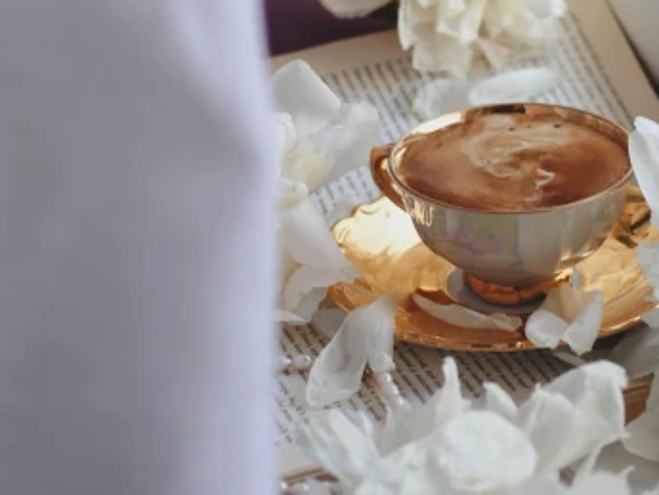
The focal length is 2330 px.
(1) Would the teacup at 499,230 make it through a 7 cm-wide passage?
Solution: No.
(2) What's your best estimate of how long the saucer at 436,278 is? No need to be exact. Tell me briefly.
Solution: 13 cm or so.
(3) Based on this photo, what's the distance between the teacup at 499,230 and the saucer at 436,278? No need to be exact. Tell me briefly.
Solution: ~7 cm
